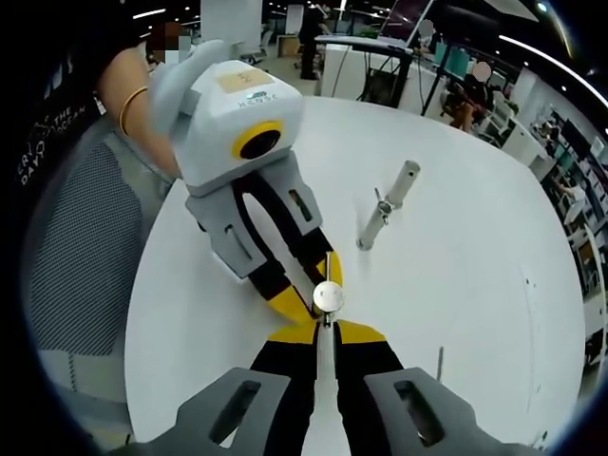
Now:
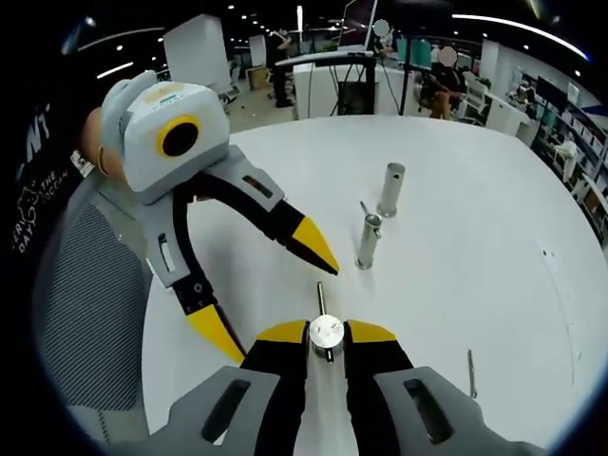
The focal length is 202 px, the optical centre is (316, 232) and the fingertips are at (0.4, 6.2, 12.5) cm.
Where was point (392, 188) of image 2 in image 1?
[404, 183]
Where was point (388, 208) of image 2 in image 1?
[395, 200]
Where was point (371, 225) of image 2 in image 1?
[383, 212]
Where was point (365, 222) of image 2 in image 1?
[377, 208]
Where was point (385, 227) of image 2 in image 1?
[392, 216]
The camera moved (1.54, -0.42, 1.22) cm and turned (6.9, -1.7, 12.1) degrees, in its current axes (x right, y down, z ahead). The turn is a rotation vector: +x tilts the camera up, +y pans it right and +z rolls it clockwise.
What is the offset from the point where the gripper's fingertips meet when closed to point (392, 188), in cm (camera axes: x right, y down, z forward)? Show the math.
Match in image 1: (404, 183)
Lens distortion: small
Without the rotation = (404, 183) rotated by (-6.9, 1.7, -12.1) degrees = (399, 190)
Parallax in x = 399 - 392 = 7 px, too small to triangulate
Depth ≈ 20.0 cm
Right of the camera ≈ 8.0 cm
Down from the camera ≈ -4.7 cm
Offset = (right, down, depth) - fingertips = (8.0, -4.7, 20.0) - (0.4, 6.2, 12.5) = (7.6, -10.9, 7.5) cm
Is that point where the fingertips would close? no
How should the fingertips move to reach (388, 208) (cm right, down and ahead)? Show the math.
Match in image 1: (395, 200)
Lens distortion: small
Without the rotation = (395, 200) rotated by (-6.9, 1.7, -12.1) degrees = (395, 208)
Parallax in x = 395 - 388 = 7 px, too small to triangulate
Depth ≈ 22.4 cm
Right of the camera ≈ 8.4 cm
Down from the camera ≈ -2.7 cm
Offset = (right, down, depth) - fingertips = (8.4, -2.7, 22.4) - (0.4, 6.2, 12.5) = (8.0, -8.9, 9.9) cm
Is that point where the fingertips would close? no
